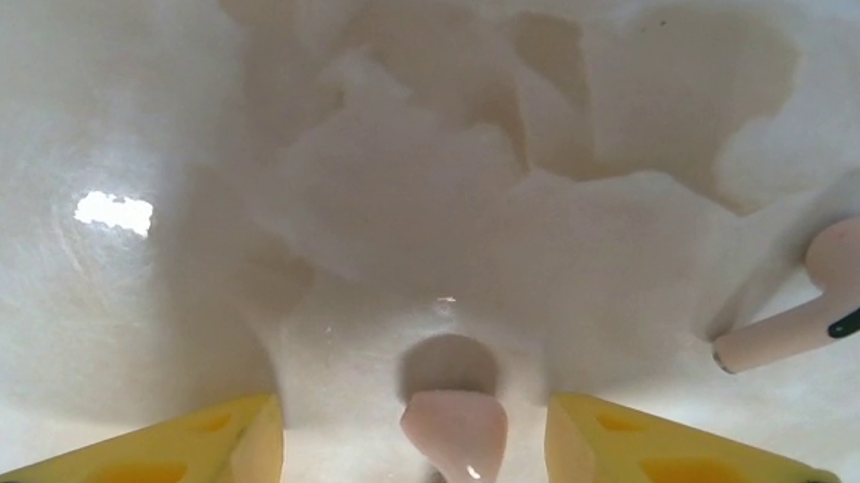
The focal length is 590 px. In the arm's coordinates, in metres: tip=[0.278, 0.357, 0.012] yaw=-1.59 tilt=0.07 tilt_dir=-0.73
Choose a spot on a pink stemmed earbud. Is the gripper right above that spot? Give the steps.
Pink stemmed earbud: at (456, 447)
Where the gripper would land: (415, 421)
Offset right in the image ≈ 0.006 m
Offset up in the image ≈ -0.003 m
Image right, in the arm's axes = (cos(yaw), sin(yaw)) = (cos(-1.59), sin(-1.59)) = (-0.019, -1.000)
Image up, in the arm's axes = (-sin(yaw), cos(yaw)) = (1.000, -0.019)
Move = offset right · image right + offset up · image up = 0.006 · (-0.019, -1.000) + (-0.003) · (1.000, -0.019) = (-0.003, -0.006) m
Goal = tip + move = (0.278, 0.357) + (-0.003, -0.006) = (0.275, 0.351) m
Length of the move = √((-0.003)² + (-0.006)²) = 0.007 m
Lined up (within 0.02 m)? 0.007 < 0.02, so yes
